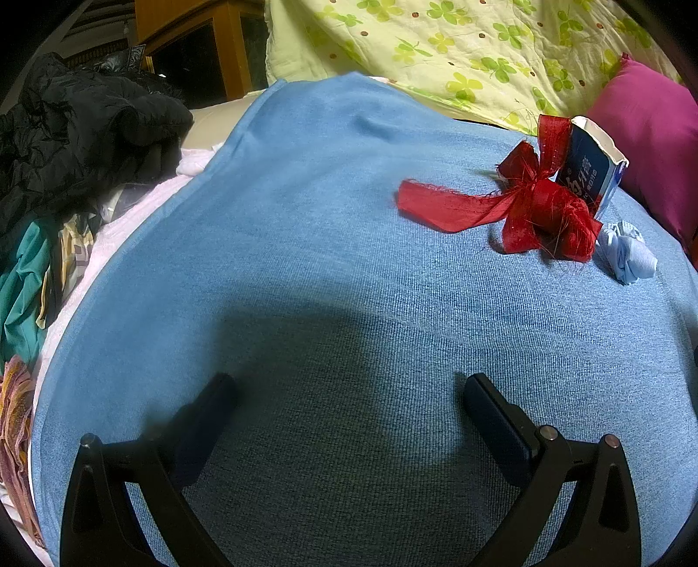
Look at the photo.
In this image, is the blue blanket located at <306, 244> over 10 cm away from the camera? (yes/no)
yes
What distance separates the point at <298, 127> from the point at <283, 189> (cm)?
about 18.8 cm
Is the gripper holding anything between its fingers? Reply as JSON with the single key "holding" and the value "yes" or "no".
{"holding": "no"}
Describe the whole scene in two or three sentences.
A blue cloth is spread over what looks like a bed, with a few small items lying near its far right side, including a bunched-up red ribbon. Behind it are a patterned yellow-green fabric and a magenta pillow, while dark and colourful clothes are piled on the left. Two black gripper fingers reach in from the bottom.
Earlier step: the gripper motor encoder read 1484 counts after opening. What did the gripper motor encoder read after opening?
1484 counts
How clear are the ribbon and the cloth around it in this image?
They are fairly sharp, with loose threads and the weave of the cloth visible.
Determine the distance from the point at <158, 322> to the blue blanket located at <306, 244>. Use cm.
about 10.8 cm
